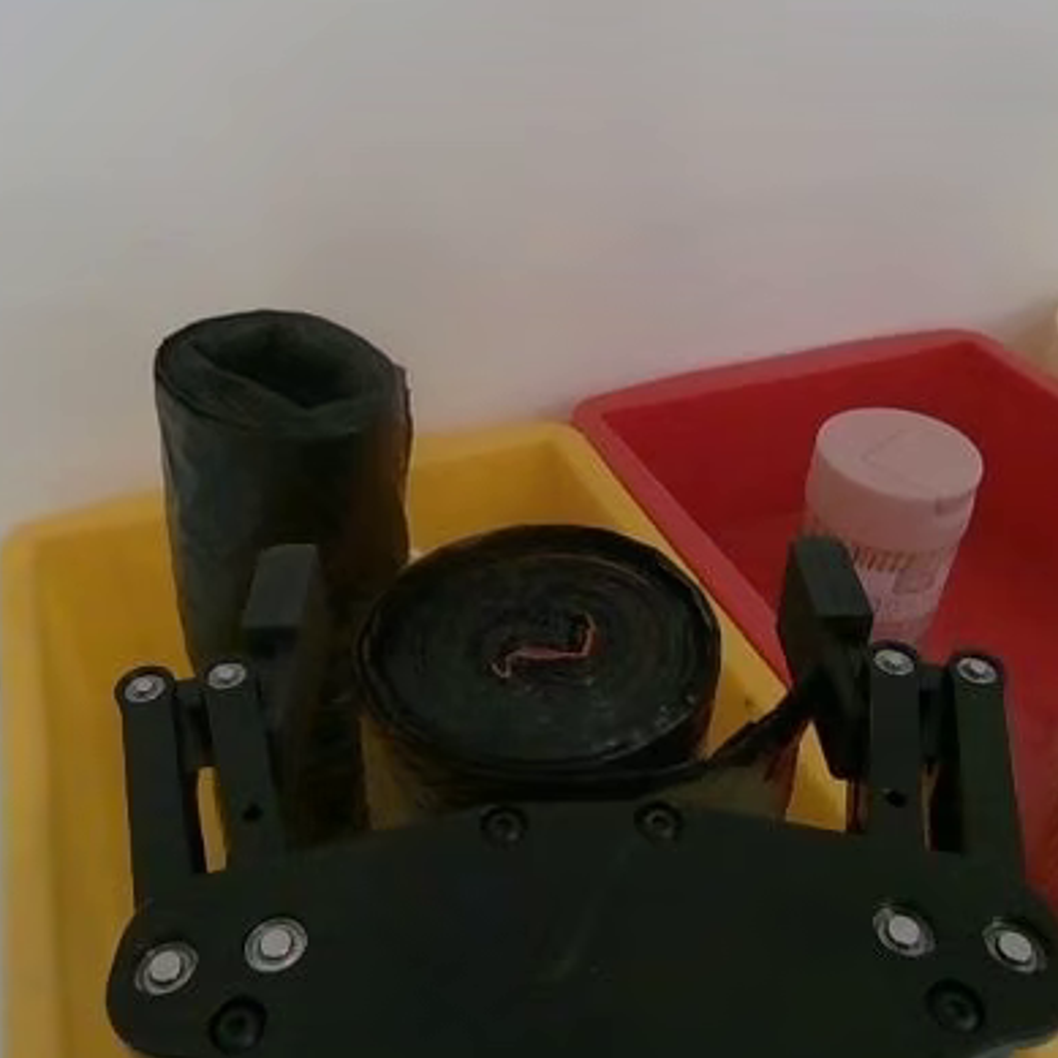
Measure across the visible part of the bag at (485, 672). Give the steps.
Physical size: about 5.0 cm
Edges: (360, 675), (716, 667)
Size in pixels = sqrt((716 - 360)^2 + (675 - 667)^2) = 356 px
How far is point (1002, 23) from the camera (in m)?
0.40
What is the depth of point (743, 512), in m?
0.42
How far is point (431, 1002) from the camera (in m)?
0.10
